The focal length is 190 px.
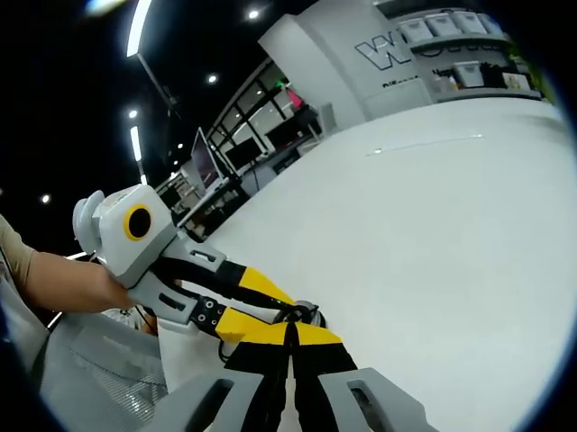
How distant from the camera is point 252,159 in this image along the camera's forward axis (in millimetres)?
2649

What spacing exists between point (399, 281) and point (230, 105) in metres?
4.45

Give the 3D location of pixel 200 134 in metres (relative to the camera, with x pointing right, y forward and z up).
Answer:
(-0.345, 0.608, 0.357)

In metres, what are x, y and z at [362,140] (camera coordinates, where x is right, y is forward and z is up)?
(0.232, 0.540, 0.282)

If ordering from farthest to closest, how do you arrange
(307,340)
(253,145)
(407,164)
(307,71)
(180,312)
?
(253,145) → (307,71) → (407,164) → (180,312) → (307,340)

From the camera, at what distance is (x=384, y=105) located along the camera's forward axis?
81.6 centimetres

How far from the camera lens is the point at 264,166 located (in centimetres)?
206.0

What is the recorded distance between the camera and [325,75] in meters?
1.67

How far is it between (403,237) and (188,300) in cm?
19.2

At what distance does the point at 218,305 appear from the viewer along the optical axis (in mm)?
121

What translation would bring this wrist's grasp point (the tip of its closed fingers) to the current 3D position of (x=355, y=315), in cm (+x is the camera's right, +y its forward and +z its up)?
(4.5, 0.2, -0.4)

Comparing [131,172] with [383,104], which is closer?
[383,104]

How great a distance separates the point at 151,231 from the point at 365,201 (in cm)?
25.2

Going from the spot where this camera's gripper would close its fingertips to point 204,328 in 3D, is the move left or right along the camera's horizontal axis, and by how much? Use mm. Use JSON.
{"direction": "left", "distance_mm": 64}

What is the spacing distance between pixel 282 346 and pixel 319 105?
2500 mm

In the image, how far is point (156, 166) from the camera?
366.7 cm

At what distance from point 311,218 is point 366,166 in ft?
0.55

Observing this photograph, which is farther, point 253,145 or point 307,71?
point 253,145

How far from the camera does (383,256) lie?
0.16 m

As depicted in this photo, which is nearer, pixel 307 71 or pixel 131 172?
pixel 307 71

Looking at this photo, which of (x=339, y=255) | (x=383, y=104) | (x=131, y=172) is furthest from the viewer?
(x=131, y=172)

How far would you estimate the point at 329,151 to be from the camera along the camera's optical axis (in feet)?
2.14

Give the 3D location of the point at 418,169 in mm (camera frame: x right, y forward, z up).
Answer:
(195, 234, 89)

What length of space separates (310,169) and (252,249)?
0.35 m

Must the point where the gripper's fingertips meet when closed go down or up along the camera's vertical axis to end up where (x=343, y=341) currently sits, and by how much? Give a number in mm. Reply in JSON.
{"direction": "down", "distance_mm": 19}

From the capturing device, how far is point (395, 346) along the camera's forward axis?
90mm

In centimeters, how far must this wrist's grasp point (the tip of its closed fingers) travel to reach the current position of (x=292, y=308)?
1.4
